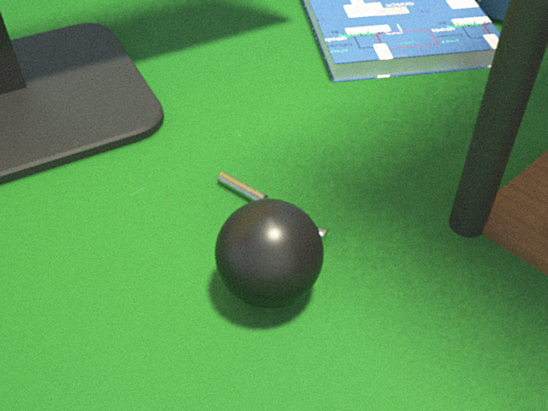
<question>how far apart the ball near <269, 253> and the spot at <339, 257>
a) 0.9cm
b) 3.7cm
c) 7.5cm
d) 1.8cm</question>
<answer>c) 7.5cm</answer>
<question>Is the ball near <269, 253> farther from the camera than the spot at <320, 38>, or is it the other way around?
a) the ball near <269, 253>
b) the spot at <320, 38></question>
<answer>b) the spot at <320, 38></answer>
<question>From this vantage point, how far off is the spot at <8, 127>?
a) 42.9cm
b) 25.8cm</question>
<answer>a) 42.9cm</answer>
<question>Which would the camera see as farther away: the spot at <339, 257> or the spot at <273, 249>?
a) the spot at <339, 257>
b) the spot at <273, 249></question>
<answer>a) the spot at <339, 257></answer>
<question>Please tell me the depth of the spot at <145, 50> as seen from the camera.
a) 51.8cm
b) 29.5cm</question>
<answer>a) 51.8cm</answer>
